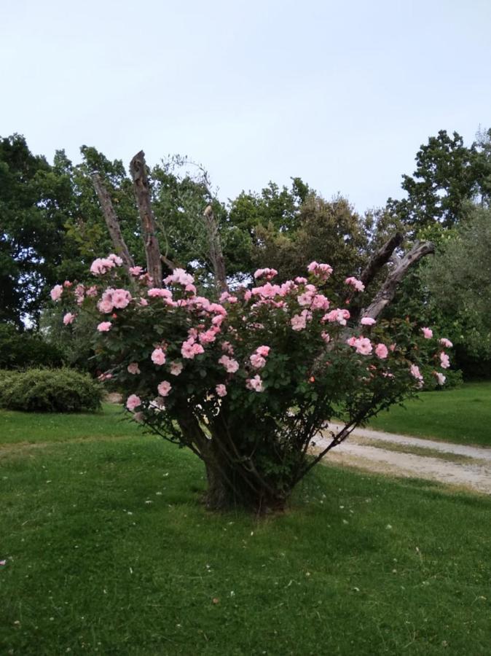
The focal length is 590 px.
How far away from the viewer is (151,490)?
607cm

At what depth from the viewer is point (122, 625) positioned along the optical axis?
11.0ft

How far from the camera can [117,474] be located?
6.79m

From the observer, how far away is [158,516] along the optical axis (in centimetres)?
515

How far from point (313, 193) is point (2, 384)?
15.7m

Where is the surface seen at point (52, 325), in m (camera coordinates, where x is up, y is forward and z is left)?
(0.11, 25.77, 8.39)

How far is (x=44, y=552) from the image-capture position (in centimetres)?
432

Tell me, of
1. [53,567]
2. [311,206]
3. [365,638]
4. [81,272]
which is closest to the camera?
[365,638]

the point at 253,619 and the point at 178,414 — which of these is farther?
the point at 178,414

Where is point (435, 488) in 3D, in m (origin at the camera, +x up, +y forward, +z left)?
(-2.00, 7.36, -2.36)

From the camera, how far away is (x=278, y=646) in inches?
125

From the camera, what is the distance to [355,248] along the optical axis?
23.0m

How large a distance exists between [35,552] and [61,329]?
21.4 metres

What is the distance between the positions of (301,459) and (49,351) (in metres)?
15.7

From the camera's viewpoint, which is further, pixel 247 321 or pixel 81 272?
pixel 81 272

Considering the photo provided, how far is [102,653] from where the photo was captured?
3.10 meters

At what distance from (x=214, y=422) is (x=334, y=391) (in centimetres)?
103

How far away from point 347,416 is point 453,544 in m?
1.38

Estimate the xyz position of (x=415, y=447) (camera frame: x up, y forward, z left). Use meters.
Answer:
(-2.21, 10.91, -3.14)

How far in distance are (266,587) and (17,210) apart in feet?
99.1

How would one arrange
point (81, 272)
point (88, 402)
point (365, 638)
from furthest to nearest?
point (81, 272) > point (88, 402) > point (365, 638)

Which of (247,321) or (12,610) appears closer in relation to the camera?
(12,610)

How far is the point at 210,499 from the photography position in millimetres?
5391
